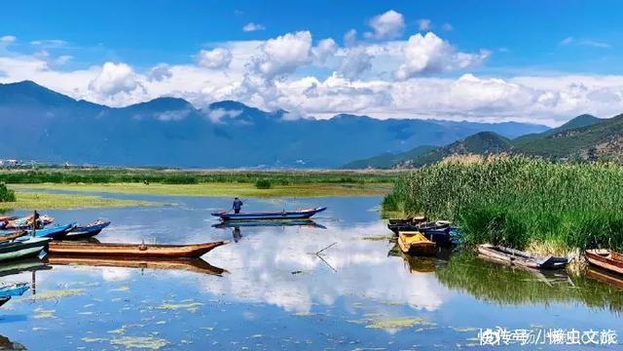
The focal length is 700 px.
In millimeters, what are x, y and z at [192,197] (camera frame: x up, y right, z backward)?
(-2485, -13531, -79625)

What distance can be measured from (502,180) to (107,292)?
78.2 feet

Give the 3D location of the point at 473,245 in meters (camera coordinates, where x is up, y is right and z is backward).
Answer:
(-3.45, 8.04, -34.81)

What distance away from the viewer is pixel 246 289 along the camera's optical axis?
25.1 metres

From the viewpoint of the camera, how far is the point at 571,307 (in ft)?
73.3

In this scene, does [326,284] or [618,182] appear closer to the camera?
[326,284]

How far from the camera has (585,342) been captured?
18281 millimetres

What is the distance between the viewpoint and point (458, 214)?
38938 millimetres

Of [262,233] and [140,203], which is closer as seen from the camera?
[262,233]

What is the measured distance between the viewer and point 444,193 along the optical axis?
43.1 meters

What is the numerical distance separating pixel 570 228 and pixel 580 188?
6.94 metres

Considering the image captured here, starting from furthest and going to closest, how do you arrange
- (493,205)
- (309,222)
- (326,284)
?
(309,222), (493,205), (326,284)

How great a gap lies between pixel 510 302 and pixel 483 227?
11.1 meters

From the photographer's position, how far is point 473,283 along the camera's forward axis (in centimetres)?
2653

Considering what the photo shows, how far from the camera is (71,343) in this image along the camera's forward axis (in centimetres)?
1798

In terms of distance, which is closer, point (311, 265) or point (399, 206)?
point (311, 265)

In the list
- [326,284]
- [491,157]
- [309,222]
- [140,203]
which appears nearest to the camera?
[326,284]

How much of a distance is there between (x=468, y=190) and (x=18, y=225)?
25.9m

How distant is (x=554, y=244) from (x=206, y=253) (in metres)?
16.0

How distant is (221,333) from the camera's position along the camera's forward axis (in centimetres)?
1897

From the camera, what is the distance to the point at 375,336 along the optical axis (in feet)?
61.2

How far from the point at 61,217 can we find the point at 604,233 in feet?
124

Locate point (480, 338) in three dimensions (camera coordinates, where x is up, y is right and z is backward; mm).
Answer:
(-4320, 4475, -18594)
